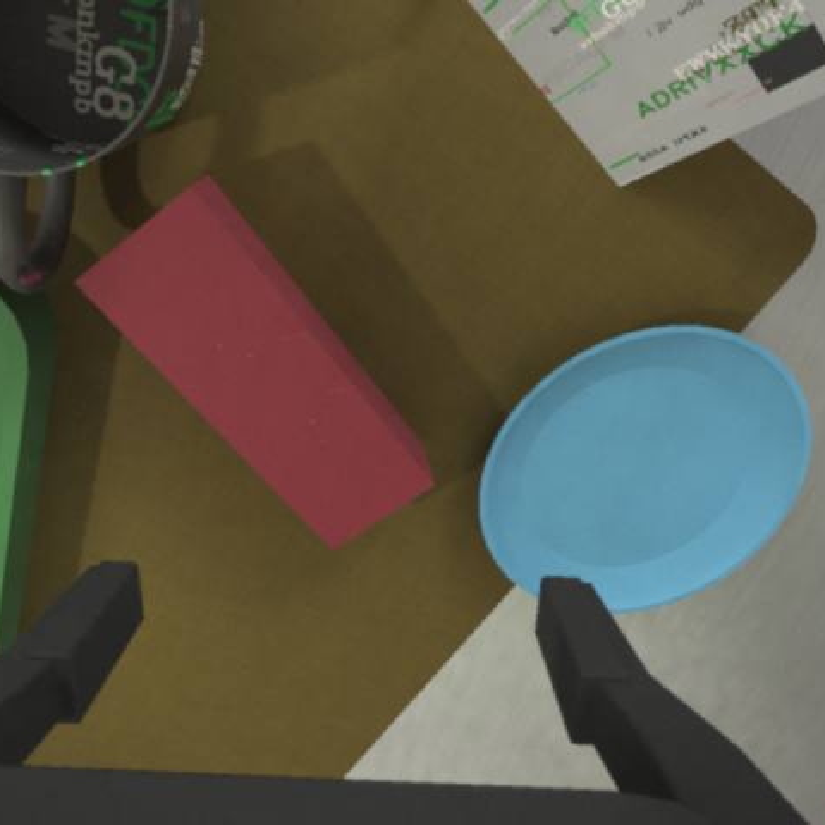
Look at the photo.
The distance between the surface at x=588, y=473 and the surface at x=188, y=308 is 0.196 metres.
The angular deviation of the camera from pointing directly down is 27 degrees.
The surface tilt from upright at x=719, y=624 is 90 degrees.
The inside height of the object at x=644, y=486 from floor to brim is 0.010 metres.
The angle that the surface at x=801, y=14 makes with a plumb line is 37 degrees.
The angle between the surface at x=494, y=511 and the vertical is 57 degrees.
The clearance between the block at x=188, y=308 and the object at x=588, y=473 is 0.027 metres.
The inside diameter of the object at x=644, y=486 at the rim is 0.149 metres.
